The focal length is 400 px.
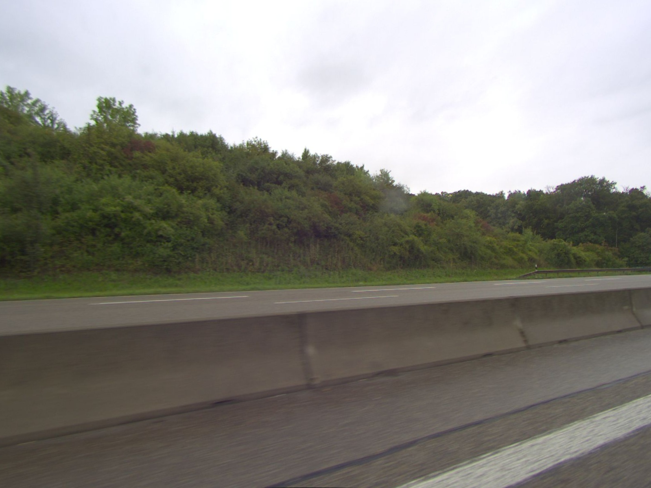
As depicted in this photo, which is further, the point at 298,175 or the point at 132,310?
the point at 298,175

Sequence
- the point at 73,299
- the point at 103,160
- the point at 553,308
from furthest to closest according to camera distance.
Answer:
the point at 103,160
the point at 73,299
the point at 553,308

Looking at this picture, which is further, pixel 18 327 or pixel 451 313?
pixel 18 327

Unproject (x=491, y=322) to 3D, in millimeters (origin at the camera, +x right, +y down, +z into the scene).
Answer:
(2573, 1171, 6313)

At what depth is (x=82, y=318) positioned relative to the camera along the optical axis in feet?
32.2

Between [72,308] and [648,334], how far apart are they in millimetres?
14387

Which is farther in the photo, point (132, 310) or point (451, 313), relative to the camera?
point (132, 310)

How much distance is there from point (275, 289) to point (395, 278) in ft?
37.4

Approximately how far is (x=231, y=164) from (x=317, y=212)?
11.5m

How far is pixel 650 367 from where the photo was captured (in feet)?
17.4

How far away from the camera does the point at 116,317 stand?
10.1m

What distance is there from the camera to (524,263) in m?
44.3

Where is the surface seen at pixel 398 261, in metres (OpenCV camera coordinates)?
(6.43, 1.46, 35.58)

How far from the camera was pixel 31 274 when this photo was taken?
20456 millimetres

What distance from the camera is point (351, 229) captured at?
35.0 meters

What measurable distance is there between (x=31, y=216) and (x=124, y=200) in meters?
5.08

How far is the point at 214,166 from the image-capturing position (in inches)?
1292

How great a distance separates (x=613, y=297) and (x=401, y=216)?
1402 inches

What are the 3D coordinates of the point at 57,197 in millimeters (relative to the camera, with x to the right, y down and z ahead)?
(-16267, -2708, 23727)

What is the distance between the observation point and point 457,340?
19.1ft

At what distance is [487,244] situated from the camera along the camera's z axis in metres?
43.4

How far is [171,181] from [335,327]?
28.3 meters

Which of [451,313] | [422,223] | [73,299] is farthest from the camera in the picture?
[422,223]
